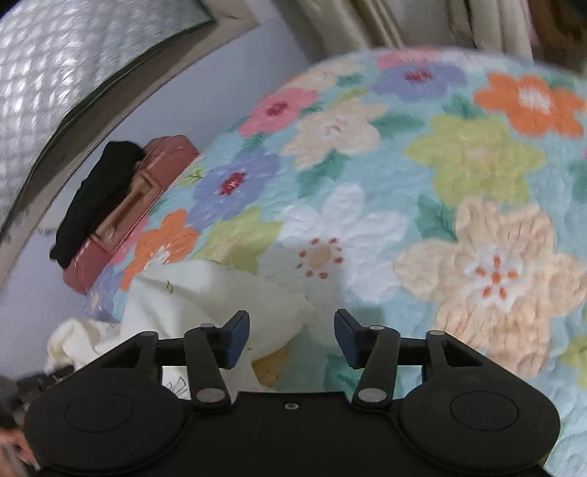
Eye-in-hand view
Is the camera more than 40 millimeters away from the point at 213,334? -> Yep.
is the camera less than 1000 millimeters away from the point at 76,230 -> Yep.
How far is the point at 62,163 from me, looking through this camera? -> Approx. 549 millimeters.
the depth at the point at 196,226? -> Approx. 348 millimeters.
